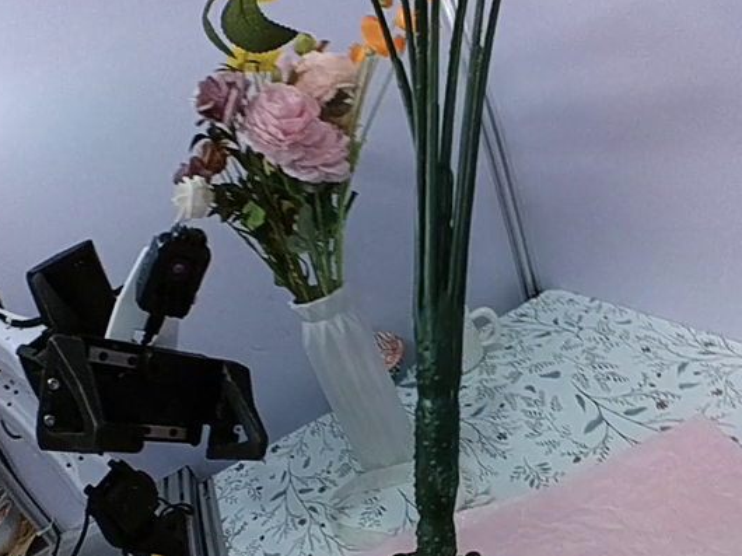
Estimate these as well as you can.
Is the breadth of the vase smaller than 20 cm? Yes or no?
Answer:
yes
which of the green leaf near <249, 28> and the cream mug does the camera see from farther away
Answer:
cream mug
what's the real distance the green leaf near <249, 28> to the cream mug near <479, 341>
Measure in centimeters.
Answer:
56.0
